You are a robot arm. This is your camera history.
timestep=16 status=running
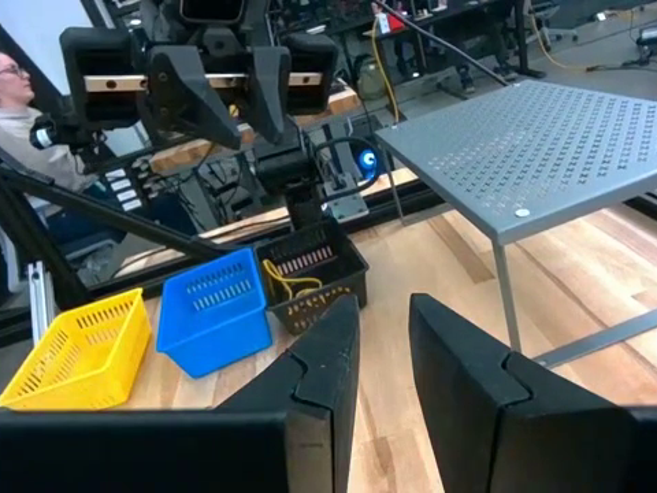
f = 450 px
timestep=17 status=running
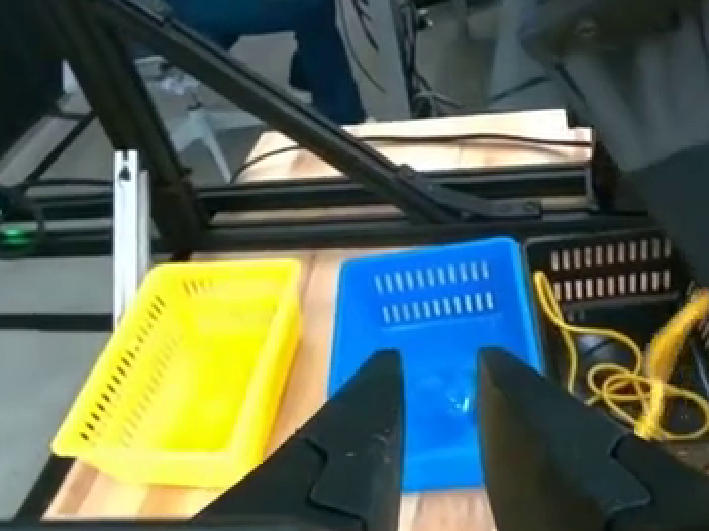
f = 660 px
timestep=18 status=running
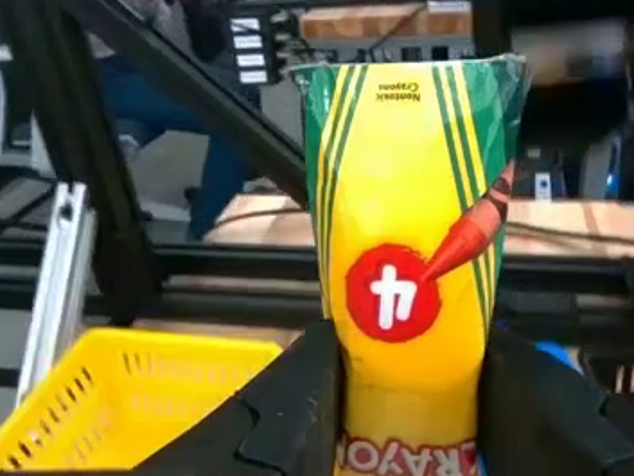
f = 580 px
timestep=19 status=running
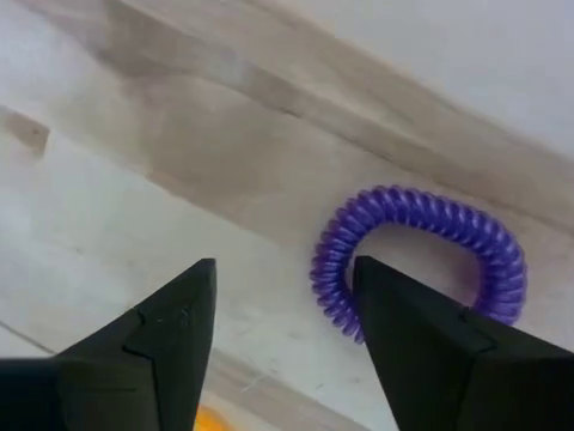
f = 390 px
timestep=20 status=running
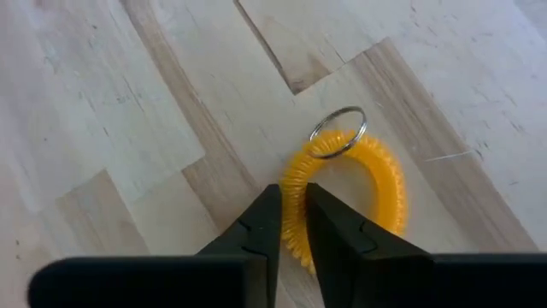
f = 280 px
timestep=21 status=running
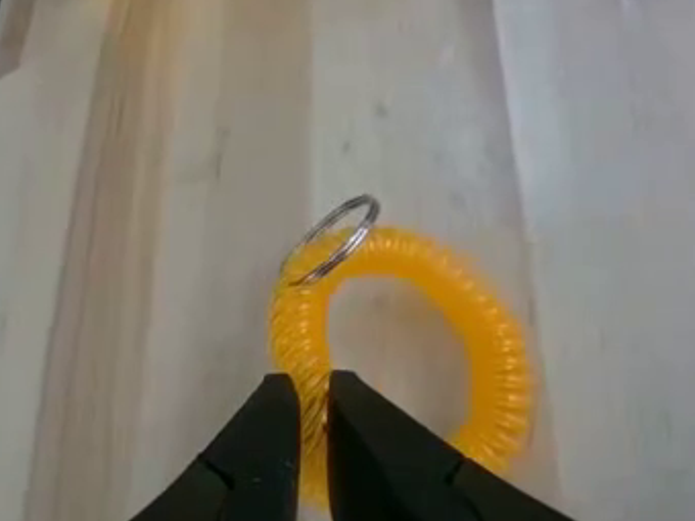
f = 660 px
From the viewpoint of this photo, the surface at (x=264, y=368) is 14.8 cm away.
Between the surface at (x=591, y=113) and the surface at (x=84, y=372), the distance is 13.4 cm.
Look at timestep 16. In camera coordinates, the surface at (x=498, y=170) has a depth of 36.3 cm.
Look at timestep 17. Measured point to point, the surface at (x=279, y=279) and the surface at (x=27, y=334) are 177.8 cm apart.
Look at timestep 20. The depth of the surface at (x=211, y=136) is 12.3 cm.
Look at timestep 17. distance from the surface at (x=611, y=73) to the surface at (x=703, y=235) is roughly 4.1 cm
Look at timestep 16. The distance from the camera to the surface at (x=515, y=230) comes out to 28.5 cm.
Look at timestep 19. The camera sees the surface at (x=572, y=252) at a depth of 11.1 cm.
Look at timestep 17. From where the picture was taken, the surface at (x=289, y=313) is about 42.5 cm away.
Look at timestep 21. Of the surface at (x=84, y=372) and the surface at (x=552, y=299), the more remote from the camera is the surface at (x=84, y=372).
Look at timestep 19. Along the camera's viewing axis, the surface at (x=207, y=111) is 11.4 cm out.
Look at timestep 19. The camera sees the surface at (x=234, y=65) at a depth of 10.8 cm.
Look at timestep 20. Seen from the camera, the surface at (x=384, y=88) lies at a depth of 11.3 cm.
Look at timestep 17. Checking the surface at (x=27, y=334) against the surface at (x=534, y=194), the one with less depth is the surface at (x=534, y=194).
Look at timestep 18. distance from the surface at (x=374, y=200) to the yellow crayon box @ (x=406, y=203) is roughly 0.5 cm
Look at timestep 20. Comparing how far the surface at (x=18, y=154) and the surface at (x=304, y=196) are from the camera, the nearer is the surface at (x=304, y=196).
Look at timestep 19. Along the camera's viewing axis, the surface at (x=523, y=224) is 11.1 cm out.
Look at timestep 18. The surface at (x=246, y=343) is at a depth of 29.9 cm.
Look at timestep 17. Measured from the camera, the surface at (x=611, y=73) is 14.5 cm away.
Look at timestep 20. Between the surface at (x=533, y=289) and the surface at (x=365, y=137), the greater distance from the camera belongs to the surface at (x=365, y=137).
